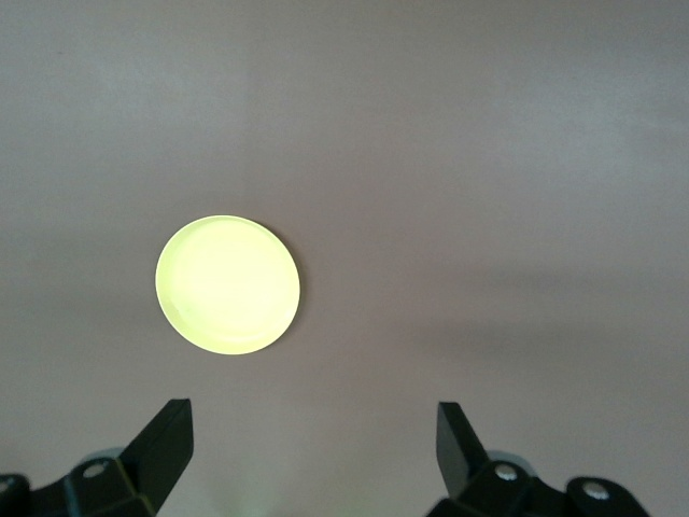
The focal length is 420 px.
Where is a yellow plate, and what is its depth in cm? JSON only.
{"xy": [226, 274], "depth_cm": 54.2}
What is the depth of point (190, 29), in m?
0.48
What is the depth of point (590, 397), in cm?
57.4
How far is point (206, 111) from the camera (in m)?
0.50
